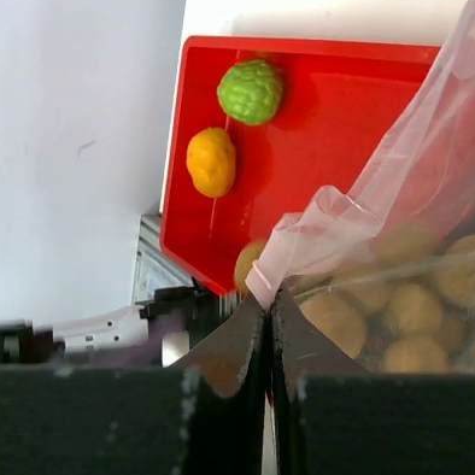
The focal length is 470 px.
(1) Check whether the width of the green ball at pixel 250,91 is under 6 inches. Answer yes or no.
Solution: yes
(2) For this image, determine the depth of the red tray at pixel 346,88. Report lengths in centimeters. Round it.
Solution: about 50 centimeters
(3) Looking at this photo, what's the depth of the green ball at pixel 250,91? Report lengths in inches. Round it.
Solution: about 21 inches
